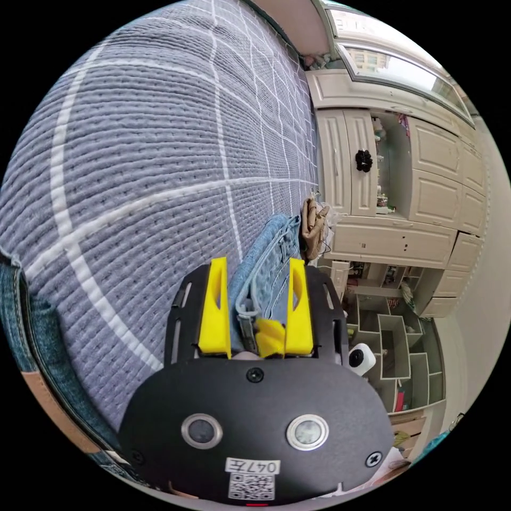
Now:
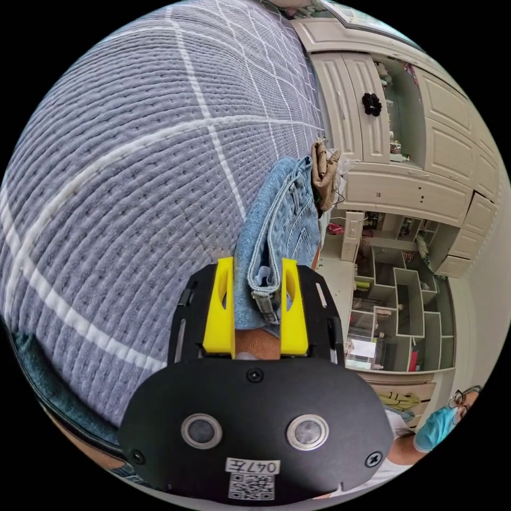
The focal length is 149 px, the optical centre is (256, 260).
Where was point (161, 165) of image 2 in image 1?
[192, 212]
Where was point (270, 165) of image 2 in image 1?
[266, 219]
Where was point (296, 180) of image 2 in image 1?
[285, 235]
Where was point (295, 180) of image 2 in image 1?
[284, 235]
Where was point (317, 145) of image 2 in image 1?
[309, 200]
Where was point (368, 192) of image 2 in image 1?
[354, 244]
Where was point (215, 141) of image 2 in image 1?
[229, 198]
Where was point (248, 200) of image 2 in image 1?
[245, 246]
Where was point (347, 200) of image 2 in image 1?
[334, 250]
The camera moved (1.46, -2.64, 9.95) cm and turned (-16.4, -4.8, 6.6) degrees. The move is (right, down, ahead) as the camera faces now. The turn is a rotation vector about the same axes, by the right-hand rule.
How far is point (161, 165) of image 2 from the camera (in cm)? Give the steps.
In image 1: (192, 212)
Lens distortion: too large to triangulate
Depth ≈ 18.2 cm
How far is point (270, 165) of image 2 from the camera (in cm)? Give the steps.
In image 1: (266, 219)
Lens distortion: too large to triangulate
Depth ≈ 49.7 cm
